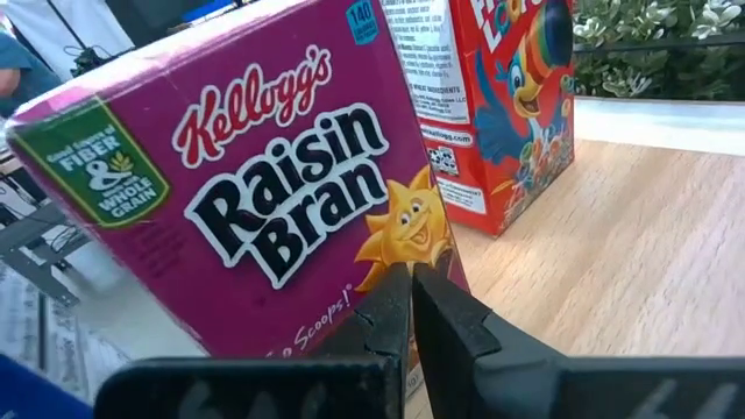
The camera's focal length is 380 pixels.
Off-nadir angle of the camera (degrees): 54°
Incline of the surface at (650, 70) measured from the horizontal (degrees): 84°
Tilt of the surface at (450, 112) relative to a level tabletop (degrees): 89°
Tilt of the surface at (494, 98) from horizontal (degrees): 87°
